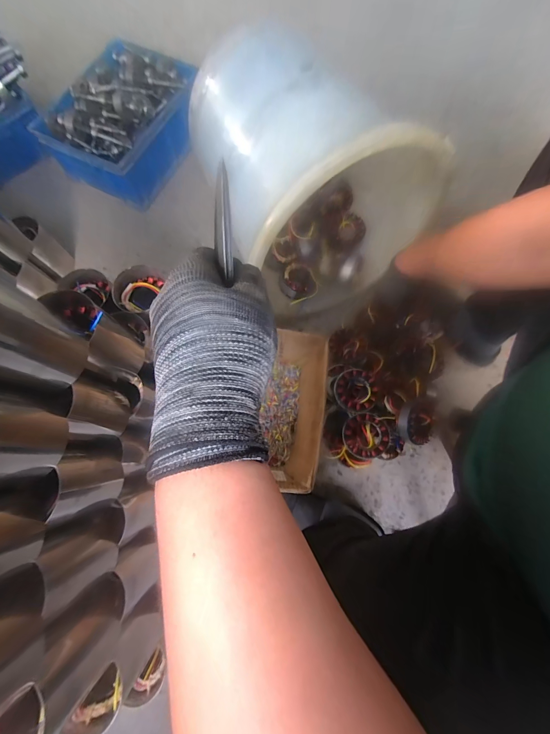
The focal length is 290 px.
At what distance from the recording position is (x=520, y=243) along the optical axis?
308mm

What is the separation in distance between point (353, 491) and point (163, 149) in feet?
3.310

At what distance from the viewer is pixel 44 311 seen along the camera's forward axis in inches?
11.26

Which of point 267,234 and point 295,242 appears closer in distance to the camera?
point 267,234

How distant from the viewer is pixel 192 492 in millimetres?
118

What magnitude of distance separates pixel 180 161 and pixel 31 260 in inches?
19.22

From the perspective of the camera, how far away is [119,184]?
75.9cm

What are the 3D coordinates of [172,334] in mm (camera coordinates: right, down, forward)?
(-56, -18, 160)

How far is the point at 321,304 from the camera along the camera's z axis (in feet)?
2.400

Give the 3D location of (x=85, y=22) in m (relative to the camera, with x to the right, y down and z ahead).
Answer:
(-0.758, -1.382, 1.166)

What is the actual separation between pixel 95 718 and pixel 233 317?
1.799 ft

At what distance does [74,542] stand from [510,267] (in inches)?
23.58

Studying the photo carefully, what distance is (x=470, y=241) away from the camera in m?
0.355

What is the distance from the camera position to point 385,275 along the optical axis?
2.238 feet

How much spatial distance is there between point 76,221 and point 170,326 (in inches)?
37.33

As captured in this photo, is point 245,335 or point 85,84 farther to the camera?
point 85,84

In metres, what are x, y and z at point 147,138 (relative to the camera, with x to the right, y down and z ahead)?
(-0.332, -0.593, 0.754)

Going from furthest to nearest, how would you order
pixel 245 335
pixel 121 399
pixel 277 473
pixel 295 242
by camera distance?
pixel 295 242 > pixel 277 473 > pixel 121 399 > pixel 245 335

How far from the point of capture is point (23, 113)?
76.1 centimetres

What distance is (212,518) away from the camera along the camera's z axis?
11.4 centimetres

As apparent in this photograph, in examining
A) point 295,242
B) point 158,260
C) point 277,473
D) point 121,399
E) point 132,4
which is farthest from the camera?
point 132,4

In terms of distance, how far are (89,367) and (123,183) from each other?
623mm
